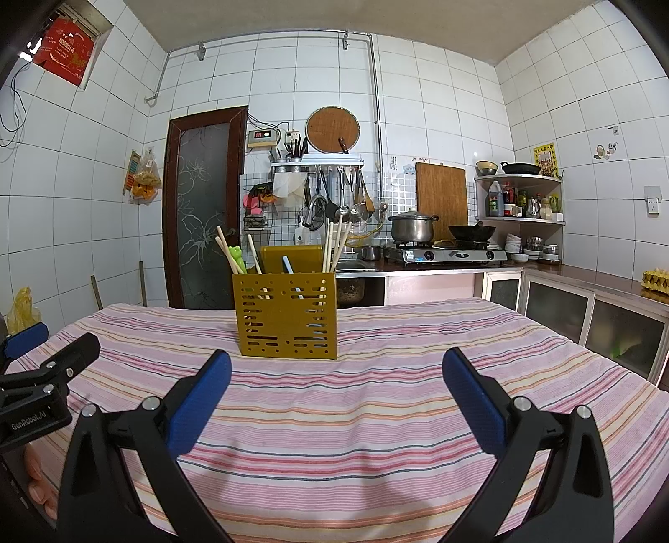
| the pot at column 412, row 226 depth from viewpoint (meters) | 1.33 |
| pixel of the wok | column 473, row 232 |
